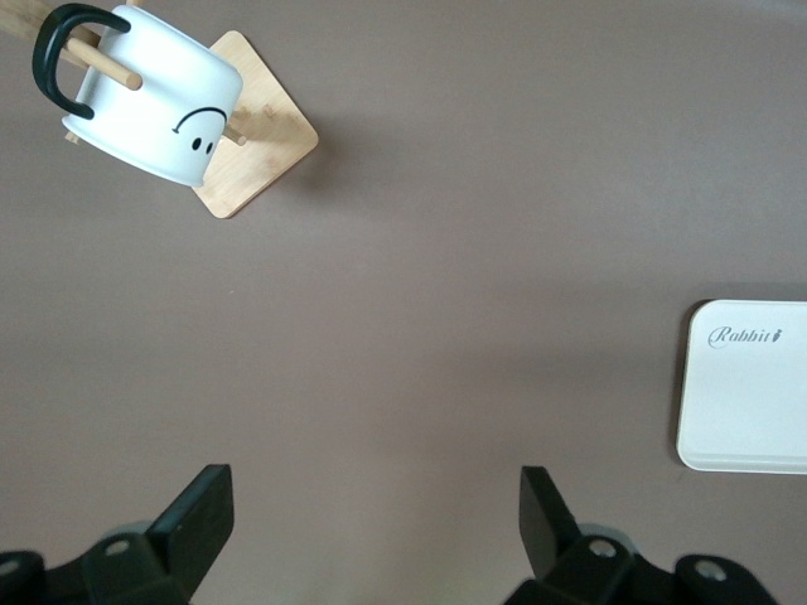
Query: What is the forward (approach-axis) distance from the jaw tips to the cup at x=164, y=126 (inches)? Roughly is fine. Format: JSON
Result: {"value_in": 7}
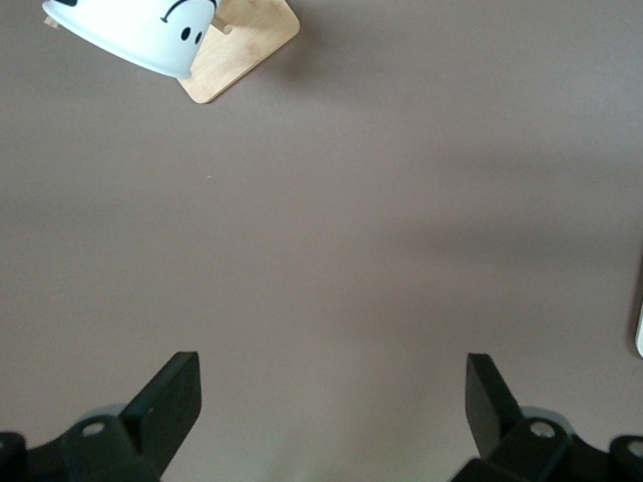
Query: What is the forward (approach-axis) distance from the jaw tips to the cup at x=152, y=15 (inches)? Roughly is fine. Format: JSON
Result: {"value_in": 5}
